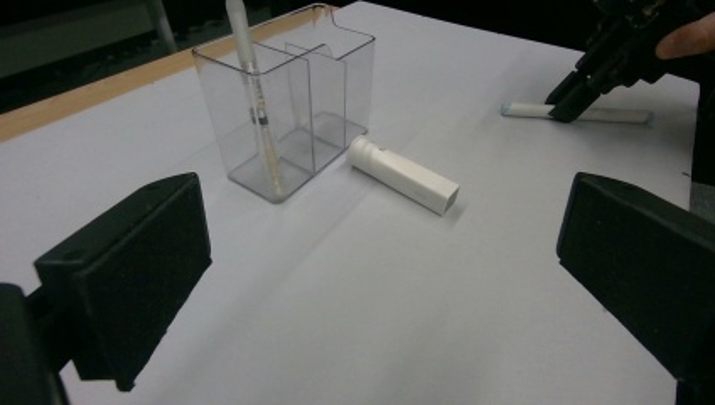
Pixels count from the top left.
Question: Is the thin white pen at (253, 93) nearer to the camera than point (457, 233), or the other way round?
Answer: the thin white pen at (253, 93)

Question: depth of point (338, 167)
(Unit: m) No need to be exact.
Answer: 0.31 meters

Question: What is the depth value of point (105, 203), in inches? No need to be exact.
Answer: 11 inches

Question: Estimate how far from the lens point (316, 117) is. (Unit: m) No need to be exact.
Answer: 0.26 meters

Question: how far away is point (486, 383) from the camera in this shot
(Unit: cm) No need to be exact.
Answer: 18 centimeters

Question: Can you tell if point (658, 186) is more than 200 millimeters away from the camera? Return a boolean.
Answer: true

